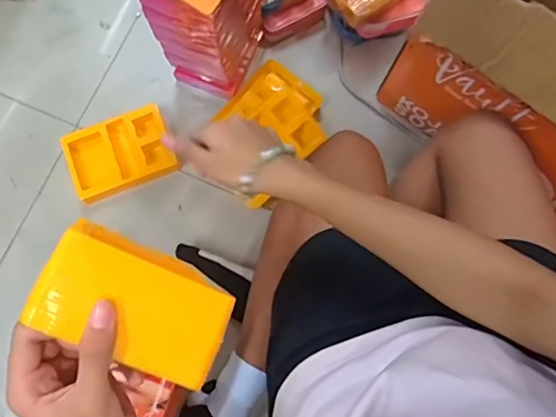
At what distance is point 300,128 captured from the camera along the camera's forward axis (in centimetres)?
80.9

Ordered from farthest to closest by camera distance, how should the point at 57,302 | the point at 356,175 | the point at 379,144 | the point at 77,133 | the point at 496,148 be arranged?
1. the point at 379,144
2. the point at 77,133
3. the point at 356,175
4. the point at 496,148
5. the point at 57,302

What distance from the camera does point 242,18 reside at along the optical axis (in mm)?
788

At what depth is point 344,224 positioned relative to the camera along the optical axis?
0.434 metres

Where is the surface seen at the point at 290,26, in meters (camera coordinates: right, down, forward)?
(0.022, -0.340, 0.917)

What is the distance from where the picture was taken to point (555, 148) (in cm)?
68.1

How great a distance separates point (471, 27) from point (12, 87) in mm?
746

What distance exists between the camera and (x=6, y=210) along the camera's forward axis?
80.6 cm

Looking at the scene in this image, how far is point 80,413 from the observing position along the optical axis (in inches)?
11.27

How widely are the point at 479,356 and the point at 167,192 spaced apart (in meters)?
0.570

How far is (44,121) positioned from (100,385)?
0.683 m

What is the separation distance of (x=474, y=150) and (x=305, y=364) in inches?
13.21

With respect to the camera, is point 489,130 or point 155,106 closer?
point 489,130

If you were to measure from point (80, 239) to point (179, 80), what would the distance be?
0.618 meters

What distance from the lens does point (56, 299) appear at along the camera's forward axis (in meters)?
0.290

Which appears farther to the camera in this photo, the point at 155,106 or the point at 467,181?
the point at 155,106

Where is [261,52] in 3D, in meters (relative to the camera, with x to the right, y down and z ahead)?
(-0.031, -0.280, 0.880)

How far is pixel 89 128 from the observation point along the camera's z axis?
82.7 centimetres

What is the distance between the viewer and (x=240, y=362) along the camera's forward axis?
0.645 meters

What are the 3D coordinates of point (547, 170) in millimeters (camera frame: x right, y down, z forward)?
(380, -57, 745)

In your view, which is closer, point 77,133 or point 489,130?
point 489,130

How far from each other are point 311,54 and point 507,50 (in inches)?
15.98

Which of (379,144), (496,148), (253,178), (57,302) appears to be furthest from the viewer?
(379,144)
